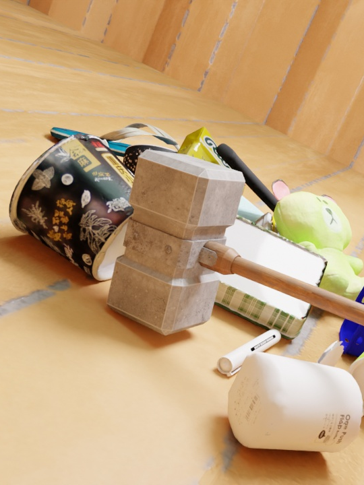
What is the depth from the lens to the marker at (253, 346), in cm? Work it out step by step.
Edges: (218, 372), (277, 330)
True size across the view ≈ 7.7 cm
Size in pixels = √((277 - 218)² + (372 - 330)²) = 72 px
Focal length ≈ 620 px
Depth = focal length × true size / size in pixels = 620 × 7.7 / 72 = 66.3 cm
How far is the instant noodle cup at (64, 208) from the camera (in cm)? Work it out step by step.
Edges: (17, 182), (124, 249)
True size across the view ≈ 13.6 cm
Size in pixels = √((124 - 17)² + (249 - 182)²) = 126 px
Depth = focal length × true size / size in pixels = 620 × 13.6 / 126 = 66.9 cm
